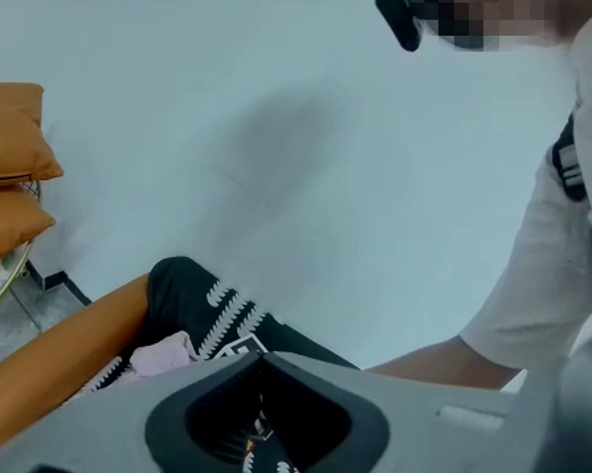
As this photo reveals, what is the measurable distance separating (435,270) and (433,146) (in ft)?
1.17

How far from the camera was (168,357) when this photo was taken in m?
0.37

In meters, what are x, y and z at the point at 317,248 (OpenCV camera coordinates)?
(0.059, 0.032, 0.558)

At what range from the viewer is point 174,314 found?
48.9cm

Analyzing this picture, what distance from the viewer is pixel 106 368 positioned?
1.072 ft

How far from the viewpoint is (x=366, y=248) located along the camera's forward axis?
1.821ft

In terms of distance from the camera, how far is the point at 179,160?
51.4 centimetres

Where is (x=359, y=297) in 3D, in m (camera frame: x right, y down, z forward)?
(0.194, 0.179, 0.582)

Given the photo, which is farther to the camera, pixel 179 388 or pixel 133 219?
pixel 133 219

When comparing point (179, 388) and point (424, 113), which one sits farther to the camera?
point (424, 113)

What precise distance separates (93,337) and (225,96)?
0.70m

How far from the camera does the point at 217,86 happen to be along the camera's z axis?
473 mm

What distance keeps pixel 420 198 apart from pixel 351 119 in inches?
10.91

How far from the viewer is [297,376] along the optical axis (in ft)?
0.24

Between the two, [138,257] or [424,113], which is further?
[138,257]

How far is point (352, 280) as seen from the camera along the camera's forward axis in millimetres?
573

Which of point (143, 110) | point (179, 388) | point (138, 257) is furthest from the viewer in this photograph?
point (138, 257)

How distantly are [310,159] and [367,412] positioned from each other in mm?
531

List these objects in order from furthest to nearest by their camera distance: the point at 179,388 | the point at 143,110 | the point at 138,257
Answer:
1. the point at 138,257
2. the point at 143,110
3. the point at 179,388

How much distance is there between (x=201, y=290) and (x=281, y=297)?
0.791ft

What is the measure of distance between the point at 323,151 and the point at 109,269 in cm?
88.8

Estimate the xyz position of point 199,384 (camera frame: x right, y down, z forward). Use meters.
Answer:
(-0.036, 0.058, 0.060)

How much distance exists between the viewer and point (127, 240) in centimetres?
56.1
